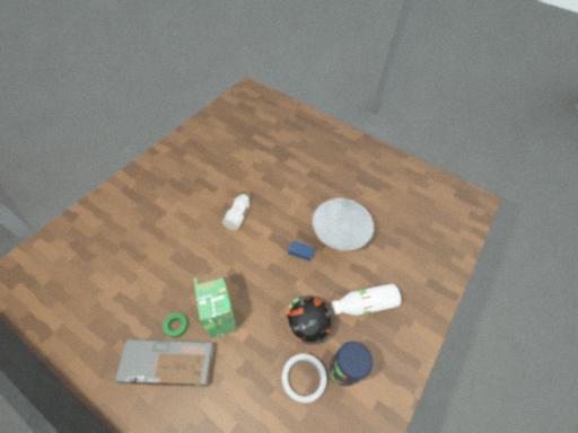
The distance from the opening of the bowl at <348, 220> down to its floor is 0.065 metres.
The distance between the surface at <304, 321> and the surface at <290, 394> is 0.163 metres.
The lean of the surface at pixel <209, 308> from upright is 90°.
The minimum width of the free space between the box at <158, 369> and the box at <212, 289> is 0.019 metres.
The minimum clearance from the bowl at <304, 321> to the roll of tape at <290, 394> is 0.022 metres.
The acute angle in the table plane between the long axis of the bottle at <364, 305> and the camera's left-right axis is 13°.
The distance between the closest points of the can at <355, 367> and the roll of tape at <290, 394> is 0.014 metres.
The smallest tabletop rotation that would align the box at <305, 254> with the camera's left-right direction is 19°.
